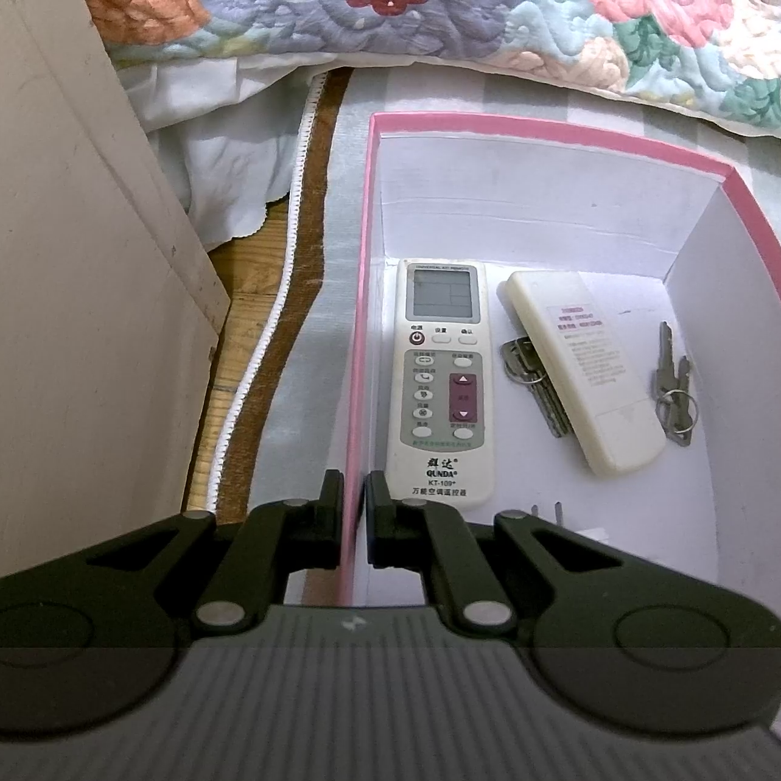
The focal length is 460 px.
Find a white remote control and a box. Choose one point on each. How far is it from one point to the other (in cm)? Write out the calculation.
White remote control: pixel (441, 408), depth ≈ 21.5 cm
Box: pixel (668, 237), depth ≈ 22.2 cm
Offset in the image plane ≈ 18.2 cm
Depth offset = 22.2 − 21.5 = 0.7 cm
Distance = √(offset in the image plane² + depth offset²) = √(18.2² + 0.7²) = 18.2 cm
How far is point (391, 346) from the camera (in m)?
0.237
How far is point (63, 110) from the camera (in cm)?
11.3
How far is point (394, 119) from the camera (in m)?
0.183
